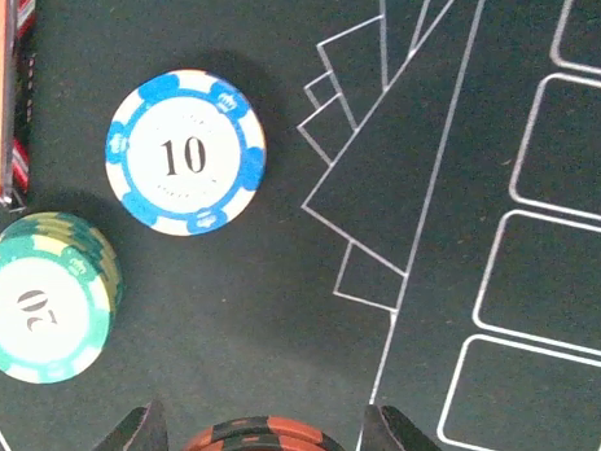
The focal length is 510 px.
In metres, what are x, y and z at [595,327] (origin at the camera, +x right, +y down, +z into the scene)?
(0.080, 0.028, 0.144)

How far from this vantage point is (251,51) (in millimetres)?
136

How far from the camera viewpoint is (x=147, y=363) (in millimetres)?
143

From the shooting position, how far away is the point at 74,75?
136 mm

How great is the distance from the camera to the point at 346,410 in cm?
14.5

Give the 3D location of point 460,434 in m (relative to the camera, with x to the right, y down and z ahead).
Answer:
(0.046, 0.060, 0.147)

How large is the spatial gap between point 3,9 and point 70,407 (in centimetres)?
11.2

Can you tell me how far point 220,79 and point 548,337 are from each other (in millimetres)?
112

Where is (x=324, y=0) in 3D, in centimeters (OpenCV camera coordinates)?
(0.6, -5.8, 13.5)

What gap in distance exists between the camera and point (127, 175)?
125 millimetres

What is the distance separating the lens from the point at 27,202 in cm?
13.8

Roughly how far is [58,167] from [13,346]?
0.050 metres

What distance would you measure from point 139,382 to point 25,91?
88 millimetres

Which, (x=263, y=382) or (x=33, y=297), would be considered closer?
(x=33, y=297)

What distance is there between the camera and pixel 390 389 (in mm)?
145

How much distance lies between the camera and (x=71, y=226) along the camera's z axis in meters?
0.132

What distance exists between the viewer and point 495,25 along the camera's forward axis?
13.6 cm

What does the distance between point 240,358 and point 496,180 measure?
8.5 cm

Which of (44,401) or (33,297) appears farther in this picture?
(44,401)
